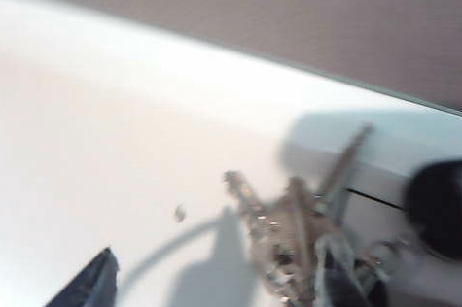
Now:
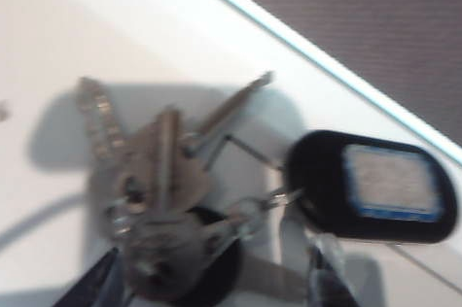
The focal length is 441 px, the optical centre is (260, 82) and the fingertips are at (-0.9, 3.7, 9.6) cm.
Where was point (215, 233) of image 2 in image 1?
[359, 276]
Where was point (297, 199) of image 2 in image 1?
[423, 235]
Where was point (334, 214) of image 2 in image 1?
[461, 241]
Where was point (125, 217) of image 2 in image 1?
[281, 278]
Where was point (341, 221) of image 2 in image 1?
out of view
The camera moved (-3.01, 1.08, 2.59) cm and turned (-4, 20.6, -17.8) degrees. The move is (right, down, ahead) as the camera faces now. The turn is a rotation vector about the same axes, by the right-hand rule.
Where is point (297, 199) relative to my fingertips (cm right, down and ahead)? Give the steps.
Same point in image 1: (423, 235)
Lens distortion: small
Without the rotation = (423, 235) rotated by (4, -20.6, 17.8) degrees = (213, 211)
Parallax in x = 213 − 297 = -84 px
Pixels from centre = 213 − 260 = -47 px
Depth = (focal length × move right − pixels from centre × move ahead) ÷ parallax = (441 × (-3.01) − (-47) × 2.59) ÷ (-84) = (-1327.41 − (-121.73)) ÷ (-84) = -1205.68 ÷ (-84) = 14.4 cm
Right of the camera = (x − centre x) × depth ÷ focal length = (297 − 260) × 14.4 ÷ 441 = 1.2 cm
Down from the camera = (y − centre y) × depth ÷ focal length = (199 − 82) × 14.4 ÷ 441 = 3.8 cm
From the fingertips = (right, down, depth) − fingertips = (1.2, 3.8, 14.4) − (-0.9, 3.7, 9.6) = (2.1, 0.1, 4.8) cm
Between the fingers? no
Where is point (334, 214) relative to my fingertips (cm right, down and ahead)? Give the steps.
Same point in image 1: (461, 241)
Lens distortion: small
Without the rotation = (461, 241) rotated by (4, -20.6, 17.8) degrees = (243, 223)
Parallax in x = 243 − 334 = -91 px
Pixels from centre = 243 − 260 = -17 px
Depth = (focal length × move right − pixels from centre × move ahead) ÷ parallax = (441 × (-3.01) − (-17) × 2.59) ÷ (-91) = (-1327.41 − (-44.03)) ÷ (-91) = -1283.38 ÷ (-91) = 14.1 cm
Right of the camera = (x − centre x) × depth ÷ focal length = (334 − 260) × 14.1 ÷ 441 = 2.4 cm
Down from the camera = (y − centre y) × depth ÷ focal length = (214 − 82) × 14.1 ÷ 441 = 4.2 cm
From the fingertips = (right, down, depth) − fingertips = (2.4, 4.2, 14.1) − (-0.9, 3.7, 9.6) = (3.3, 0.5, 4.5) cm
Between the fingers? no
